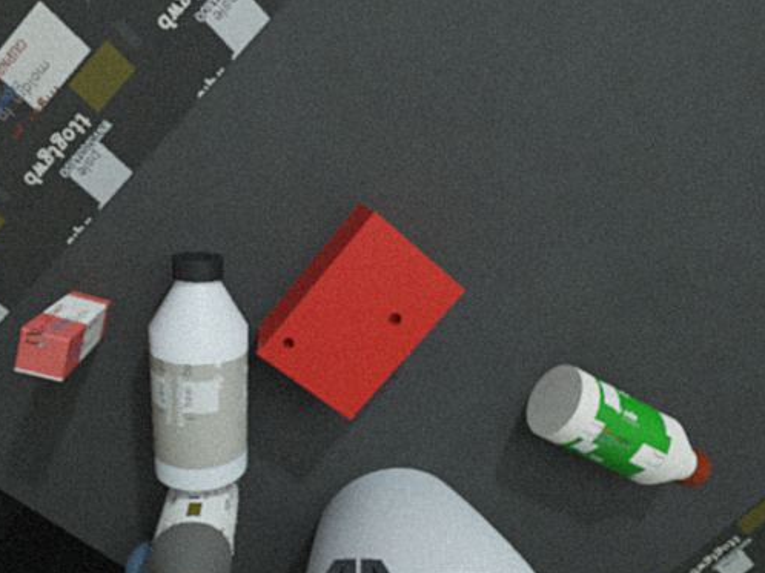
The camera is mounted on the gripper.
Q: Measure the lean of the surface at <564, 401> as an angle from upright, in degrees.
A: 0°.
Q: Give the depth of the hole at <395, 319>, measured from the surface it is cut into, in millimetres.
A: 9 mm.
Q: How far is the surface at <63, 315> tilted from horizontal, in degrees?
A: 90°.
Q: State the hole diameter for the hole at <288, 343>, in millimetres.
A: 7 mm.
